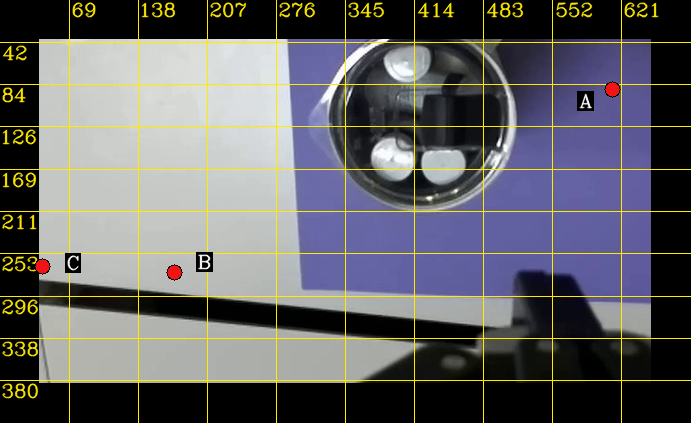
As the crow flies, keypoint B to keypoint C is 8.9 cm.
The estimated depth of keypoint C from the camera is 48.3 cm.
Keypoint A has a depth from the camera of 38.1 cm.
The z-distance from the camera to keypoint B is 47.0 cm.
